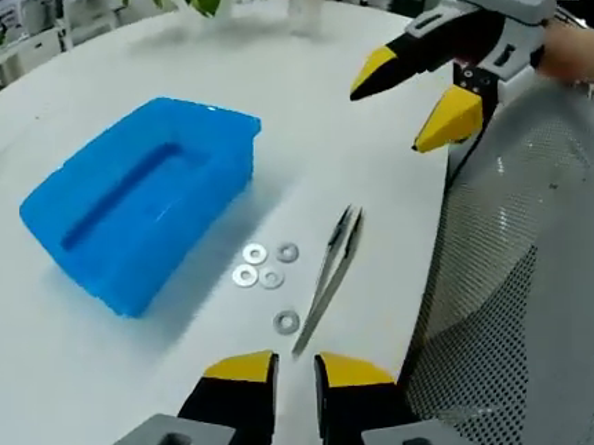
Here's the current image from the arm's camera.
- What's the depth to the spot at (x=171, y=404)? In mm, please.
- 126 mm
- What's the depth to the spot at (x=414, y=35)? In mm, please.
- 162 mm
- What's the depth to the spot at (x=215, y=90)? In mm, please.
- 362 mm
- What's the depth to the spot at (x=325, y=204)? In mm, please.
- 230 mm
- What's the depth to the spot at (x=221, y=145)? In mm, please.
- 237 mm
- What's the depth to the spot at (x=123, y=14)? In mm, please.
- 1836 mm
